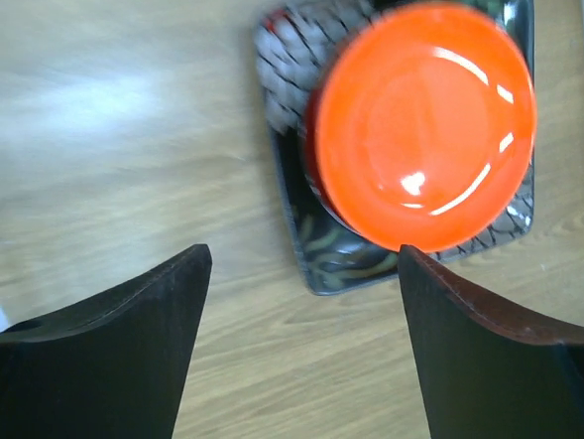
How far in front of the tool tip does the red plate at pixel (320, 151) sit along the approach axis, ignoring sideways offset, in centimeters?
Along the tool axis, the red plate at pixel (320, 151) sits beyond the tool tip by 8.3 cm.
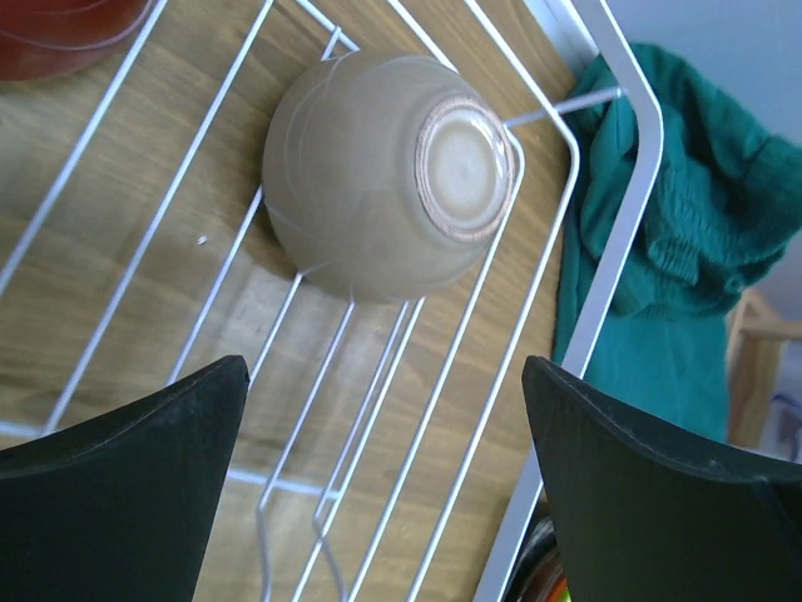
How far in front of the tool tip does the rack at pixel (617, 252) sit along the approach axis, ignoring sideways offset, in centimeters?
Along the tool axis, the rack at pixel (617, 252) sits beyond the tool tip by 7.1 cm.
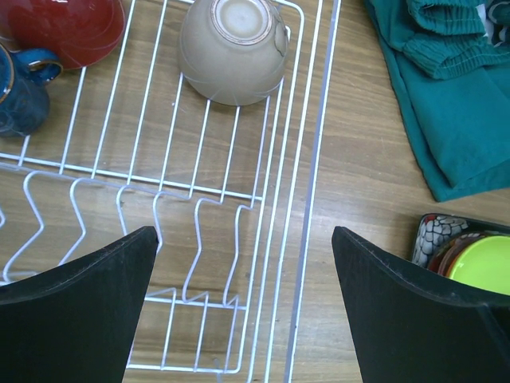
How far in front of the tool tip does the dark-blue mug sit along the approach axis, ignoring sideways offset, in centimeters?
Along the tool axis, the dark-blue mug sits beyond the tool tip by 12.8 cm.
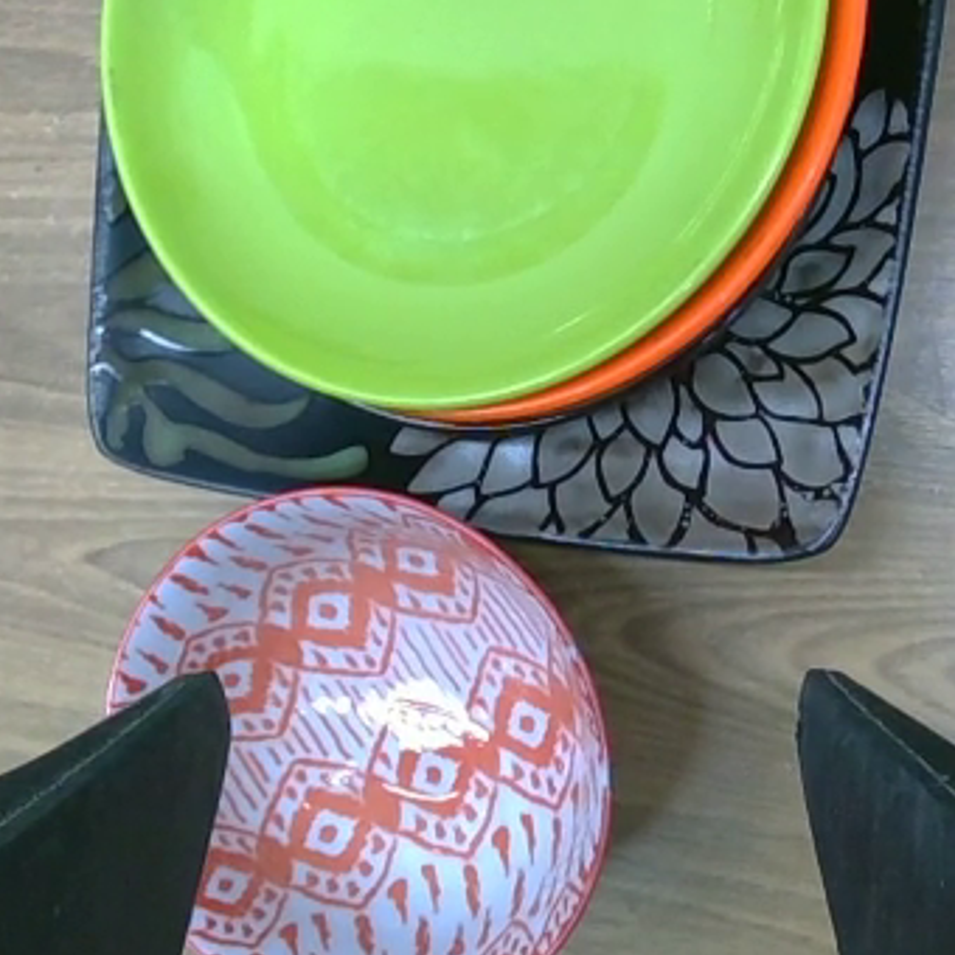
How far in front of the tool tip does the lime-green plate at pixel (462, 102) sit along the approach axis, ignoring sideways offset, in centimeters?
Along the tool axis, the lime-green plate at pixel (462, 102) sits beyond the tool tip by 13.5 cm.
